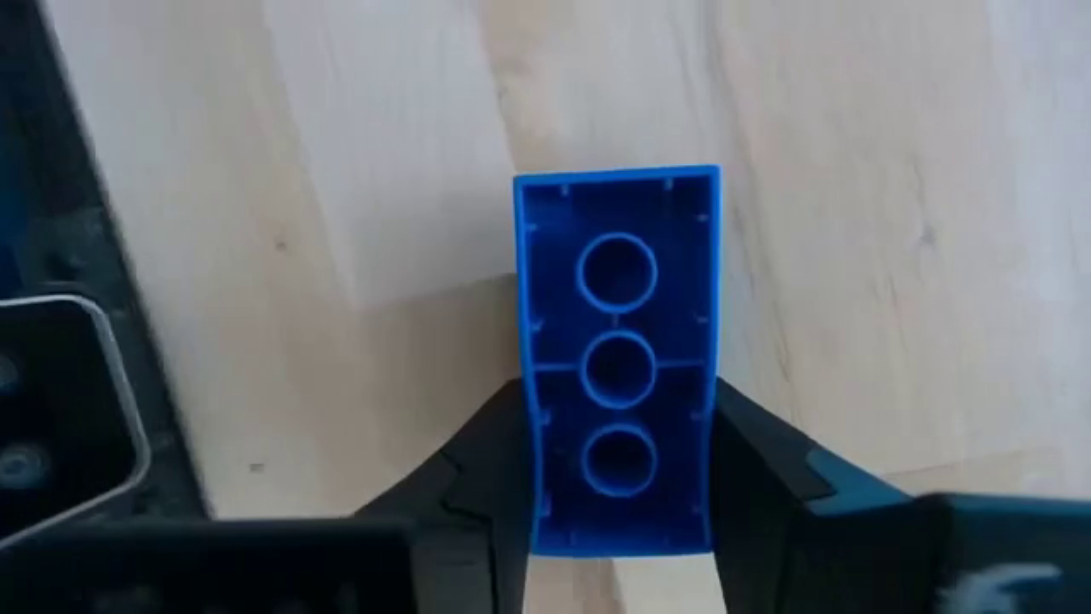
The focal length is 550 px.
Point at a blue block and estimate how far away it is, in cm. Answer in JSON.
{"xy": [616, 227], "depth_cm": 8.5}
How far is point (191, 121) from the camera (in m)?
0.115
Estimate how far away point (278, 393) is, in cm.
12.1
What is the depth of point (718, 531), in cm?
7.8
